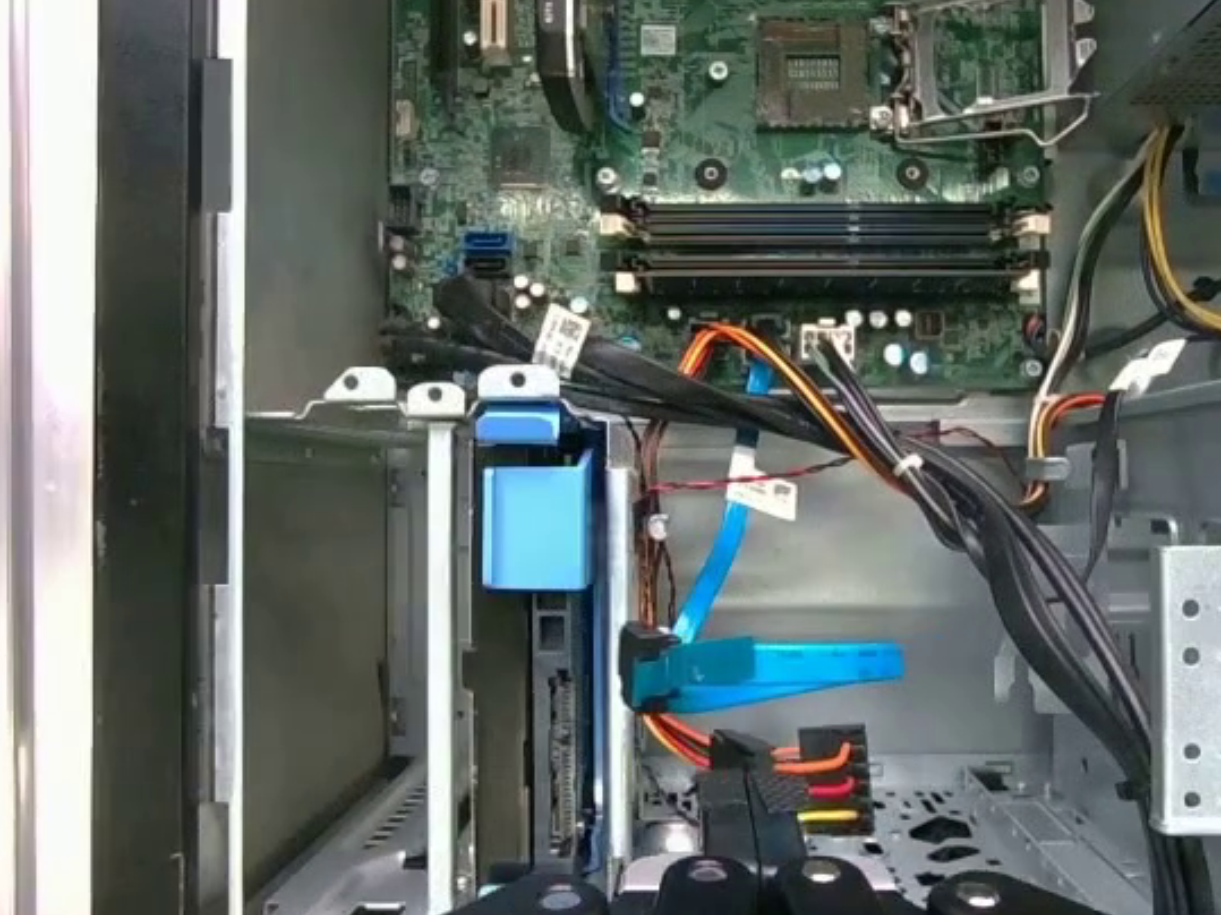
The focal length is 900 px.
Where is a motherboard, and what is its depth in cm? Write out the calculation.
Pixel: (653, 139)
Opposite edges: (393, 138), (1043, 156)
Size in pixels = √((1043 - 393)² + (156 - 138)²) = 650 px
Actual size ≈ 24.3 cm
Distance from the camera = focal length · actual size / size in pixels = 900 · 24.3 / 650 = 33.6 cm
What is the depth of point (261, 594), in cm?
24.1
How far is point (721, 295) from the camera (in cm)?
32.9
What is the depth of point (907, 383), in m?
0.333
